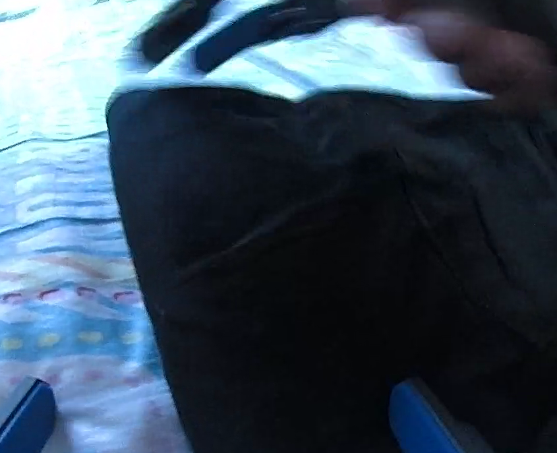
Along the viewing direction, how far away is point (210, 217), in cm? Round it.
approx. 13 cm
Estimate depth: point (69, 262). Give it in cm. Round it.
approx. 13 cm
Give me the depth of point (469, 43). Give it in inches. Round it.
approx. 5 in
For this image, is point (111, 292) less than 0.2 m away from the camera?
yes
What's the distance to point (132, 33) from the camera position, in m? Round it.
approx. 0.43 m
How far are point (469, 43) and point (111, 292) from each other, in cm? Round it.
approx. 15 cm
